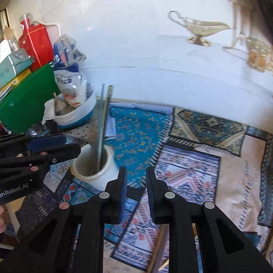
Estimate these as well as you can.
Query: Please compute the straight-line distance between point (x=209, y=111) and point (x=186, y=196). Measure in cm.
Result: 24.0 centimetres.
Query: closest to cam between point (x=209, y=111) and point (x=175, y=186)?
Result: Point (x=175, y=186).
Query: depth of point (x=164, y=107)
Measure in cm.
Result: 37.4 centimetres.
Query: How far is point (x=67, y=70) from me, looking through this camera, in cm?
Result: 29.7 centimetres.
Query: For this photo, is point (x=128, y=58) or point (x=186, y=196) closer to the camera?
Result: Point (x=186, y=196).
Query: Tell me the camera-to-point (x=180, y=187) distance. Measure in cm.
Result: 28.0 centimetres.
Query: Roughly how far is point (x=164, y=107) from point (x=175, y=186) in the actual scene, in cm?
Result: 22.6 centimetres.
